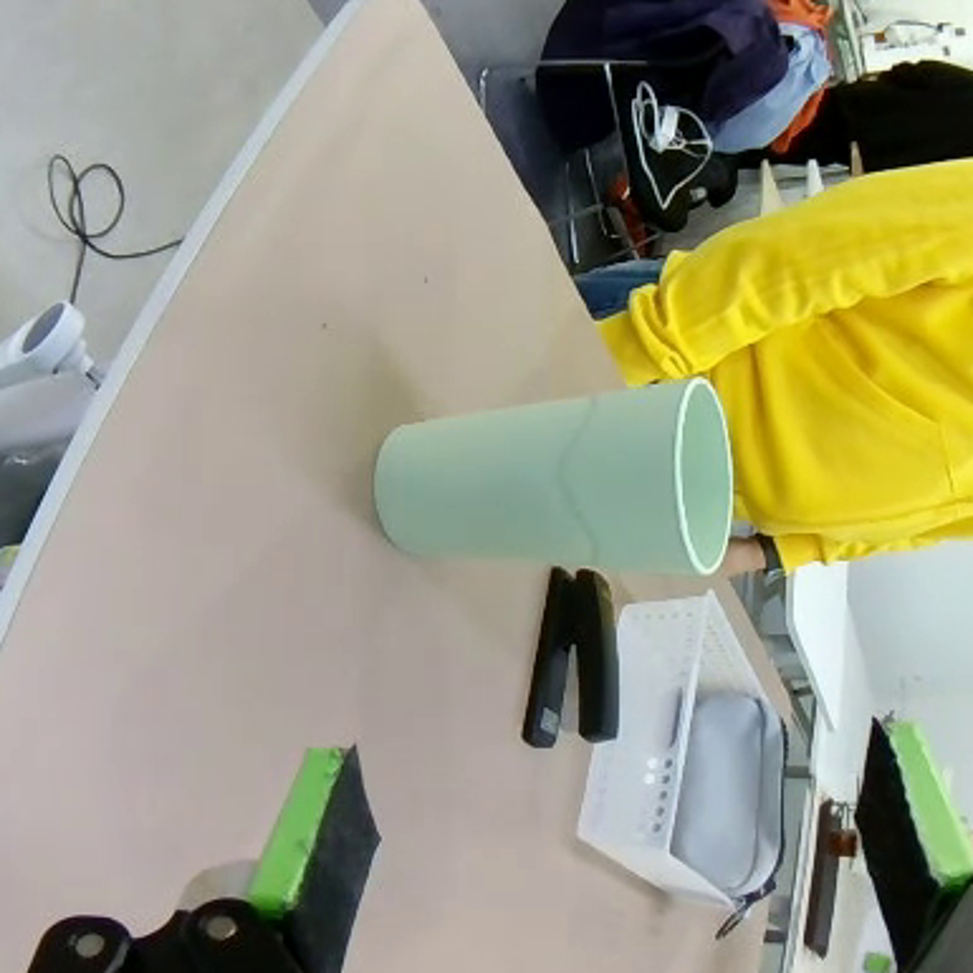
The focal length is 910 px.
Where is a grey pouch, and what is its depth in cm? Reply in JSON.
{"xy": [729, 807], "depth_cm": 75.7}
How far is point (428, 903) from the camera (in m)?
0.467
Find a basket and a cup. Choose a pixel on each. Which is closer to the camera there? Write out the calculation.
Basket: pixel (683, 655), depth ≈ 67.9 cm
Cup: pixel (610, 478), depth ≈ 37.9 cm
Depths: 37.9 < 67.9
Closer: cup
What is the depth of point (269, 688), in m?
0.373
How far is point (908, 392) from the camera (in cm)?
83.6
